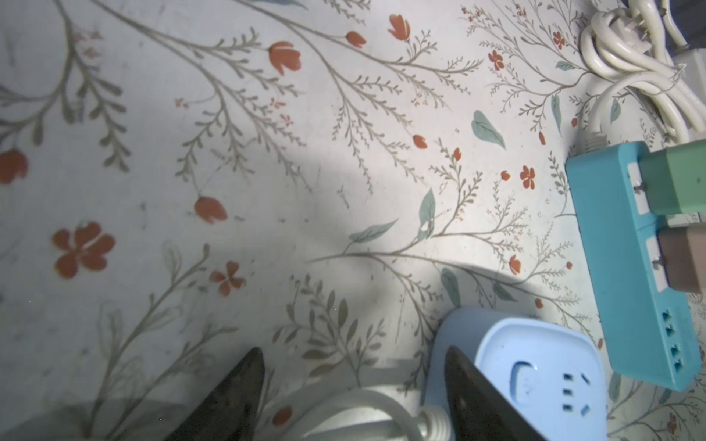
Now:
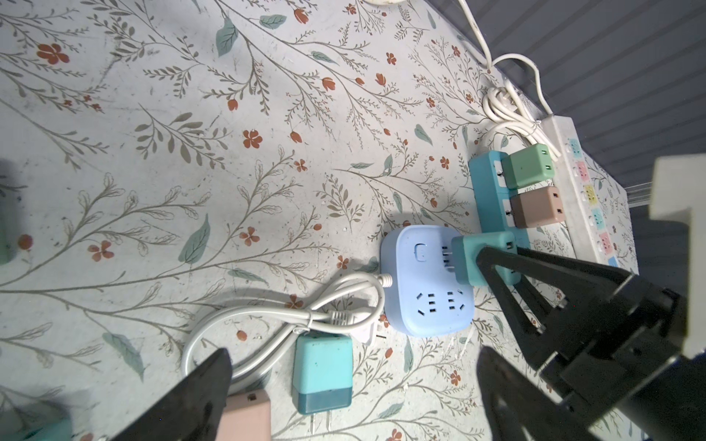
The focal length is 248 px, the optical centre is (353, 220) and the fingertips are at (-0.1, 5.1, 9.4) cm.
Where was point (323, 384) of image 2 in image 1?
out of view
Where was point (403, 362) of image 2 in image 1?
out of view
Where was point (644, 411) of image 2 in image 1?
out of view
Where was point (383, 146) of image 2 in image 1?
[415, 176]
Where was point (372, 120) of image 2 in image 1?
[388, 123]
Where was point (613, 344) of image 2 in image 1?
out of view
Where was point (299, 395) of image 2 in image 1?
out of view
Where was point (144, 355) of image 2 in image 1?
out of view
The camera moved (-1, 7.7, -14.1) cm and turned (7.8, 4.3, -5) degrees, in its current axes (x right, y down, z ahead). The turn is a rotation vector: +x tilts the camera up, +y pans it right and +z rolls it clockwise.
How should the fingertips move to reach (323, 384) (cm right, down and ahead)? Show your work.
Match in image 1: out of view, so can't triangulate
Estimated depth ≈ 17.9 cm
Right of the camera ≈ -2.1 cm
Down from the camera ≈ 11.1 cm
From the fingertips = (right, down, depth) - fingertips = (-2.1, 11.1, 17.9) - (-0.1, 5.1, 9.4) = (-2.0, 6.0, 8.5) cm
Between the fingers? no
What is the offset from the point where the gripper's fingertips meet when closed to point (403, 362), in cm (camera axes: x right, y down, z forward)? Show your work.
Match in image 1: out of view, so can't triangulate
Estimated depth ≈ 24.1 cm
Right of the camera ≈ 4.8 cm
Down from the camera ≈ 12.9 cm
From the fingertips = (right, down, depth) - fingertips = (4.8, 12.9, 24.1) - (-0.1, 5.1, 9.4) = (4.9, 7.8, 14.7) cm
Between the fingers? no
